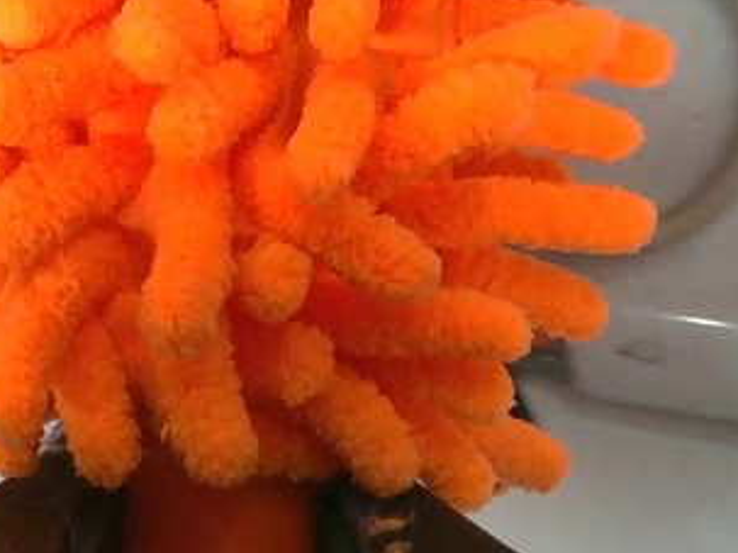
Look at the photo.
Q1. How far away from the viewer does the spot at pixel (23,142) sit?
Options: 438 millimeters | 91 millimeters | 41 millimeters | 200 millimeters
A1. 91 millimeters

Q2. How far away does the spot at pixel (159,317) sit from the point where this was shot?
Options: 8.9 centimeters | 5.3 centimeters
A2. 8.9 centimeters

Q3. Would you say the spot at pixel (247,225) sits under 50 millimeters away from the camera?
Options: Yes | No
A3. No

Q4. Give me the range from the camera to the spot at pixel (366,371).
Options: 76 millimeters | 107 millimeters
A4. 107 millimeters

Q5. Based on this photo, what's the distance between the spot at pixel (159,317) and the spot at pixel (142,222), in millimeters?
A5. 13 millimeters

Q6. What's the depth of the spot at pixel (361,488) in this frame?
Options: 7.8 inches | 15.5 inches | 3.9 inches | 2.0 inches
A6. 3.9 inches

